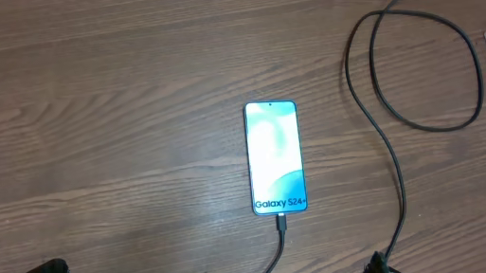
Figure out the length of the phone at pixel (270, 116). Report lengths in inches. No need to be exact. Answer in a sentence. My estimate is 6 in.
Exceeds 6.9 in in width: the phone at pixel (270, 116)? No.
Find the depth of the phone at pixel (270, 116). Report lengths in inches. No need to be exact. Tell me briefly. Maybe 17 in.
